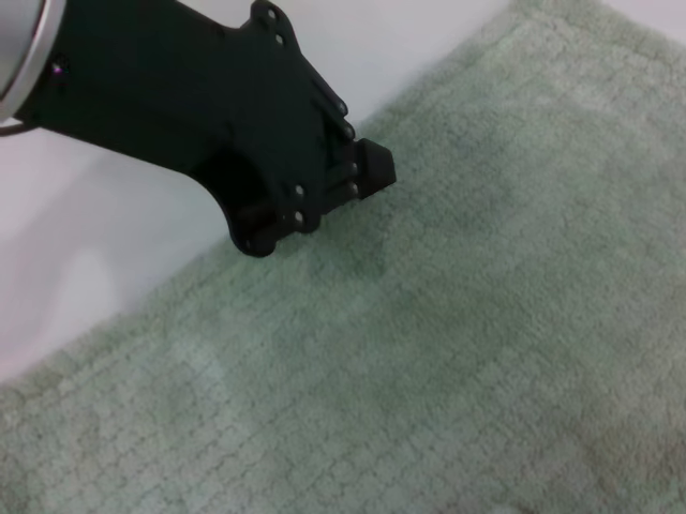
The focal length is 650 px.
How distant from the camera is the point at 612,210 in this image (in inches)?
10.20

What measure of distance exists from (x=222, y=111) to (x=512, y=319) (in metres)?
0.130

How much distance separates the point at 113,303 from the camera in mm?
269

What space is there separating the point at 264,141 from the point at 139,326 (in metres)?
0.105

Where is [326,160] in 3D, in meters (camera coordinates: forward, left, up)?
(0.232, 0.009, 0.035)

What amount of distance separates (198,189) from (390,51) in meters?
0.112

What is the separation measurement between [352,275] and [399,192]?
0.043 meters

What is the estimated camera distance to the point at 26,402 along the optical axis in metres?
0.249

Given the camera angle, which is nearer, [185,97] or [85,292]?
[185,97]

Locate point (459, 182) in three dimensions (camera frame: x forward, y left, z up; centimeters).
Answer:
(27.4, -4.6, 3.2)

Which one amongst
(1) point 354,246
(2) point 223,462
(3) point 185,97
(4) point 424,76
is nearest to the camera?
(3) point 185,97

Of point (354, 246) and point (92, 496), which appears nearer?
point (92, 496)

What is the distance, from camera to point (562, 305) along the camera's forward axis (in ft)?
0.799

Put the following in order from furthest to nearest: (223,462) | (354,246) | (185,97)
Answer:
(354,246)
(223,462)
(185,97)

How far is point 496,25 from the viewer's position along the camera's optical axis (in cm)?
31.1

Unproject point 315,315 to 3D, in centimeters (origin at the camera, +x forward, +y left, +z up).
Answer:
(25.5, 1.4, -2.2)

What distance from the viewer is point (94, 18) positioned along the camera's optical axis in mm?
152

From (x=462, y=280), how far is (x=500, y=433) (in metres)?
0.060

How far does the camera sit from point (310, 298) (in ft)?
0.847

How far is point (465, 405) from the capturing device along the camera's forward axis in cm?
23.2

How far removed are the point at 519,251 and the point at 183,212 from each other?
0.472ft

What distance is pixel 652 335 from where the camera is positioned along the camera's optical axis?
9.23 inches

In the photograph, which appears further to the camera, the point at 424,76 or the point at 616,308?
the point at 424,76
